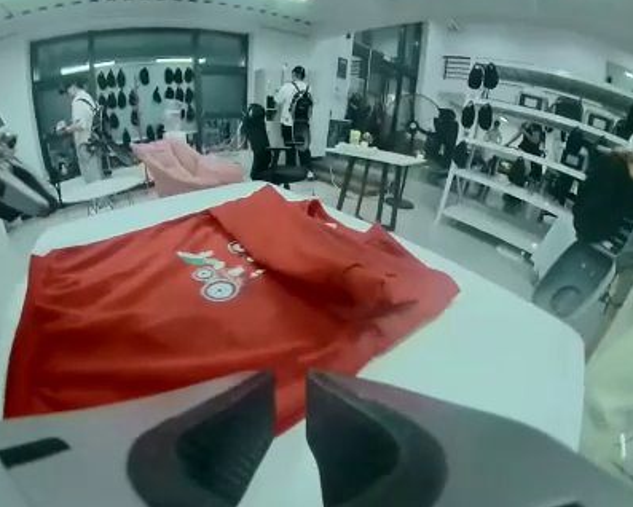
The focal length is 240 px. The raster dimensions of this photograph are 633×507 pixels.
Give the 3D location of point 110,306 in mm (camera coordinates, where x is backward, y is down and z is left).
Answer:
(-202, 58, 219)

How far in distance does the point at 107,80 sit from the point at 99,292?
14.745ft

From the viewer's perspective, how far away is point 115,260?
273mm

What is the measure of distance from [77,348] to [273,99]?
4403 mm

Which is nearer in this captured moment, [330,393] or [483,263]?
[330,393]

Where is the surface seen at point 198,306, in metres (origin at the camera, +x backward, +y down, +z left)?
(-0.229, 0.056, 0.122)

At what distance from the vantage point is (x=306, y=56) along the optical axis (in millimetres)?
3949

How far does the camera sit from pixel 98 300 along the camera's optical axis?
8.15 inches

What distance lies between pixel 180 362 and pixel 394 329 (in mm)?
187

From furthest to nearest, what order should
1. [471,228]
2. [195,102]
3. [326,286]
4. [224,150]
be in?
[224,150] → [195,102] → [471,228] → [326,286]

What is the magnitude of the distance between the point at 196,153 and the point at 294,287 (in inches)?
82.52

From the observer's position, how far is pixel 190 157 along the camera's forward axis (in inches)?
71.26

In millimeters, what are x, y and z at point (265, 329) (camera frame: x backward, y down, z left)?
(-215, 71, 47)

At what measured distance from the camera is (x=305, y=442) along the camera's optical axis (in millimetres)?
140

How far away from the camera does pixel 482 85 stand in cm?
190.3

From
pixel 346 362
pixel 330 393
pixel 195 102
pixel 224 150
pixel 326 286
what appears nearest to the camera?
pixel 330 393

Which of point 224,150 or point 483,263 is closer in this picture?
point 483,263

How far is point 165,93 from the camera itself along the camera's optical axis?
3.054 metres

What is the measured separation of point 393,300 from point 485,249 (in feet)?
8.667

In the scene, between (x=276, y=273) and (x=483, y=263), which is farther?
(x=483, y=263)

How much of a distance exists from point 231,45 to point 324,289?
5.089 m

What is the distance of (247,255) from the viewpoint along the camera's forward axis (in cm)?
32.3

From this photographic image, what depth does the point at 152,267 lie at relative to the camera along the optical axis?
27.2 cm
